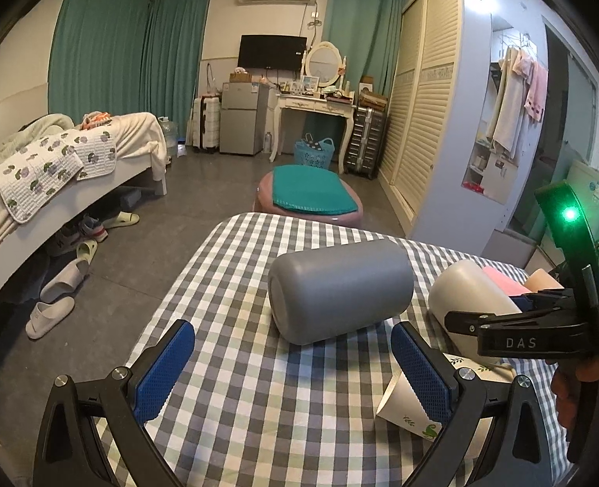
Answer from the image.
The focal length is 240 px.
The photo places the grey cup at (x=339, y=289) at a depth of 15 cm.
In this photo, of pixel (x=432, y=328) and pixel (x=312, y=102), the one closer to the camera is pixel (x=432, y=328).
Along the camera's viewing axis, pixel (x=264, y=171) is 204 cm out.
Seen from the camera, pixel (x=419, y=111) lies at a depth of 139 cm.
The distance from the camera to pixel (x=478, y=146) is 98 cm.
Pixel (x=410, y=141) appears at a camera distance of 155 cm.
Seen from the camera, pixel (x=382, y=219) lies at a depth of 158 cm.
